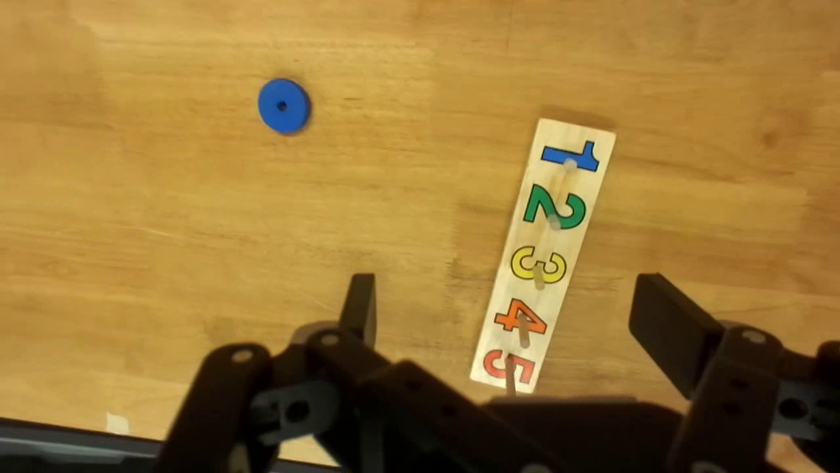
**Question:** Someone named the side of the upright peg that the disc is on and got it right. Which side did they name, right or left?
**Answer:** Left

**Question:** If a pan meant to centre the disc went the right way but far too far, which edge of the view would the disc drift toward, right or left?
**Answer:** Right

